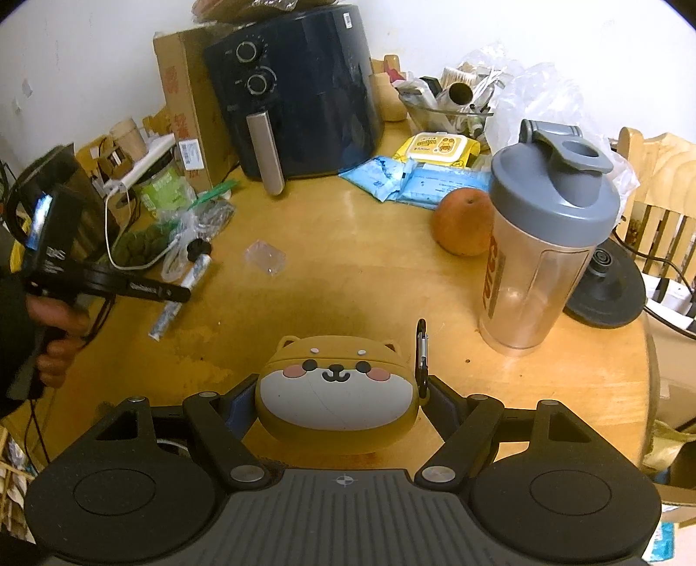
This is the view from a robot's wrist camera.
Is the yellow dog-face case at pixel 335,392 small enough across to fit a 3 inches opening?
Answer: Yes.
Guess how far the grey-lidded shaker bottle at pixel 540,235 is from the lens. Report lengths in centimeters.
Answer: 16.0 centimeters.
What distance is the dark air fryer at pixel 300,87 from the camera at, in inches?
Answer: 15.5 inches.
